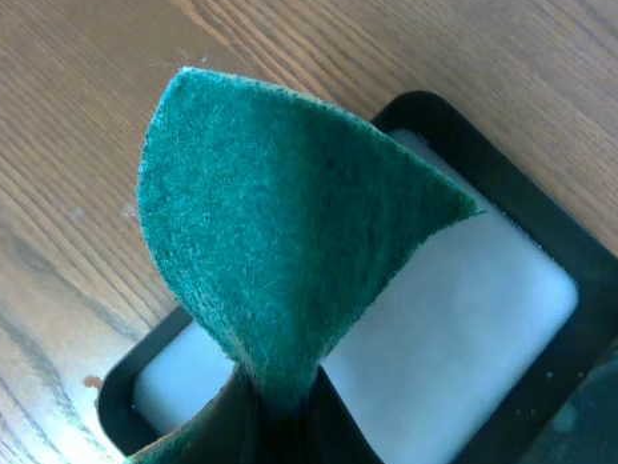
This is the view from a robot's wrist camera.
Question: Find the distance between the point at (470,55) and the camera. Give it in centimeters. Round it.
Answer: 32 cm

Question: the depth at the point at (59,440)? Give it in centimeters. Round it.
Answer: 24 cm

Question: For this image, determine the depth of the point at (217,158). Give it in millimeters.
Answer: 79 mm

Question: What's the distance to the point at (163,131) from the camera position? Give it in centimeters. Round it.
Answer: 8 cm

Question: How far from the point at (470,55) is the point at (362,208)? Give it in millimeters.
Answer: 293 mm

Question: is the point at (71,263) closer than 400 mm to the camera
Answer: yes

